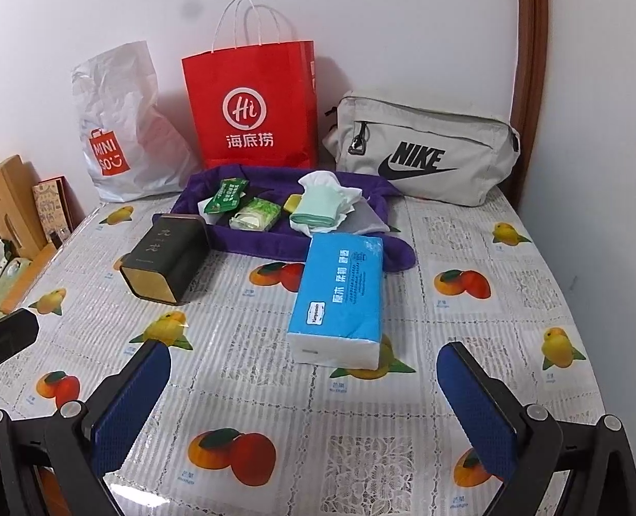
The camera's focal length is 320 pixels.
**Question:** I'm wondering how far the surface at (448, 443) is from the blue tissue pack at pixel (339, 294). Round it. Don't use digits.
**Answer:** Nineteen centimetres

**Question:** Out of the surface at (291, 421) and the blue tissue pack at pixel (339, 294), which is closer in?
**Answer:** The surface at (291, 421)

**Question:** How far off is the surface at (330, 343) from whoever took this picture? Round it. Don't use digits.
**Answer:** Twenty-nine centimetres

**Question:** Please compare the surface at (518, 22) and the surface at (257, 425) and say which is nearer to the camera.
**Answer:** The surface at (257, 425)

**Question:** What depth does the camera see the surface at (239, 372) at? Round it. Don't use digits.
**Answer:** Thirty-one centimetres

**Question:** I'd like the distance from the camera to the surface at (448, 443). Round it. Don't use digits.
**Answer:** Twenty-four centimetres

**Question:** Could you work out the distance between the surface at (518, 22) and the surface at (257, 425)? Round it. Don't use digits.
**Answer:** Eighty-eight centimetres

